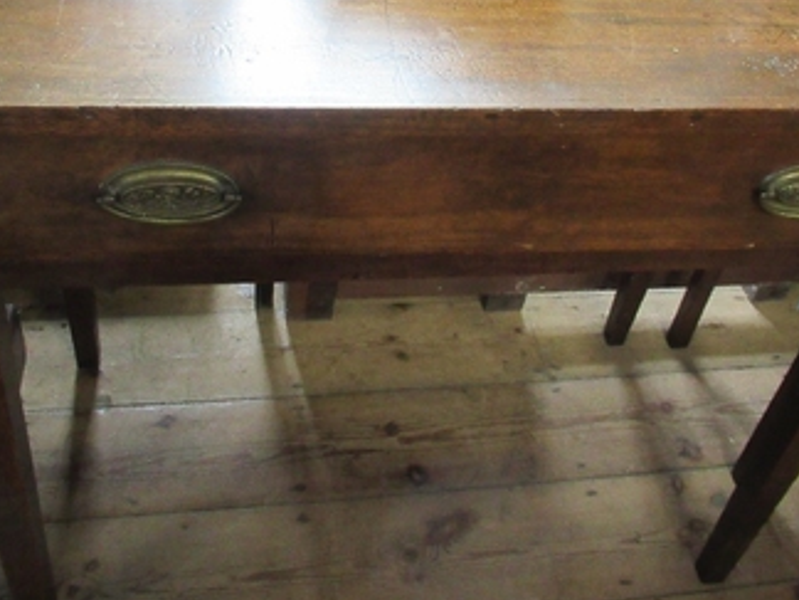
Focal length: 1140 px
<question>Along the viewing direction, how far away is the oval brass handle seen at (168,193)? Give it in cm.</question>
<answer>85.8 cm</answer>
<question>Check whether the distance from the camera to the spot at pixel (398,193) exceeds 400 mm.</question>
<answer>Yes</answer>
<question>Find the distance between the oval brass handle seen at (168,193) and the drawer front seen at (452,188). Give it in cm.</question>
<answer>22.0 cm</answer>
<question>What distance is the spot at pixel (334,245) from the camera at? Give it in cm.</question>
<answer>92.1 cm</answer>
